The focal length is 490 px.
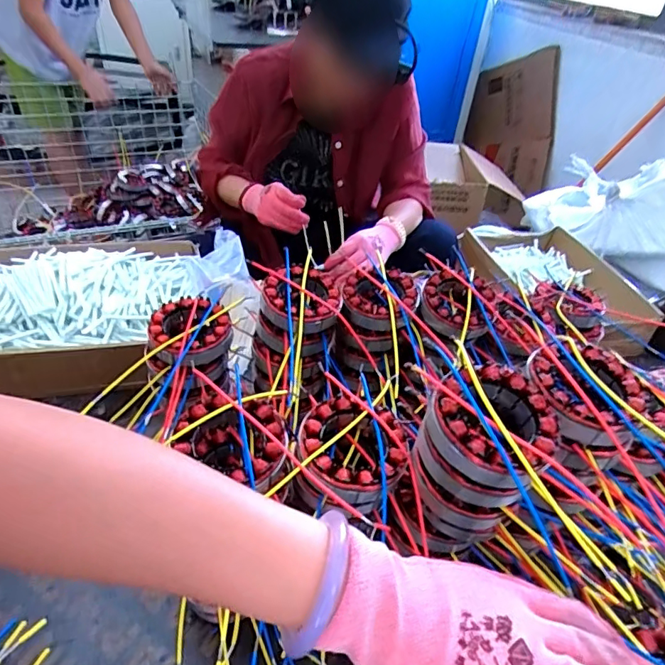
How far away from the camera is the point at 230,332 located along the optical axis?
1.711 ft

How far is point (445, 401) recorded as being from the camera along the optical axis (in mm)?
335

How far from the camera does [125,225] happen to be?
4.738 ft

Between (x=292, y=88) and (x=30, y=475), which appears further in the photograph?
(x=292, y=88)

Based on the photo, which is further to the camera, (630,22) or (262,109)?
(630,22)

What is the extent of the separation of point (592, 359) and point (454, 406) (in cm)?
14.2

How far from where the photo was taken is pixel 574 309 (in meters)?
0.60

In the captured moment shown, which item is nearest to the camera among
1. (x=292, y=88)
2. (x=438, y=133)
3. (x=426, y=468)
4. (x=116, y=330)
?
(x=426, y=468)

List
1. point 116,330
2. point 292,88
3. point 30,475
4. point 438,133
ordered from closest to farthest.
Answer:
1. point 30,475
2. point 116,330
3. point 292,88
4. point 438,133

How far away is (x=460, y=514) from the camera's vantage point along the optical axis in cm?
36.4

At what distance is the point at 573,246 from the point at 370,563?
88.5cm

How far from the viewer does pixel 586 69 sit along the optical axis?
167.5cm

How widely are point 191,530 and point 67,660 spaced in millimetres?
351

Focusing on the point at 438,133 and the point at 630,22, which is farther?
the point at 438,133

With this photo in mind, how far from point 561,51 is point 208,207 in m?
1.47

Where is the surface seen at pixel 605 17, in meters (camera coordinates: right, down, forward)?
(0.883, -1.019, 1.572)

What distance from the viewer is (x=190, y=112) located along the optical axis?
2043 millimetres

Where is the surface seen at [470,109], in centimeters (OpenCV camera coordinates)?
(59.7, -96.5, 210.6)

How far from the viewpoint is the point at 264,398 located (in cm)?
40.6

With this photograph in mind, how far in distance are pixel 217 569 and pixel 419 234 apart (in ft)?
2.86

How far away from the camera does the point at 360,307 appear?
0.53 metres

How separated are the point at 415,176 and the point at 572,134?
105.4cm

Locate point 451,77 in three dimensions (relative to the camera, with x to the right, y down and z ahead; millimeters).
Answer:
(496, -1064, 2033)
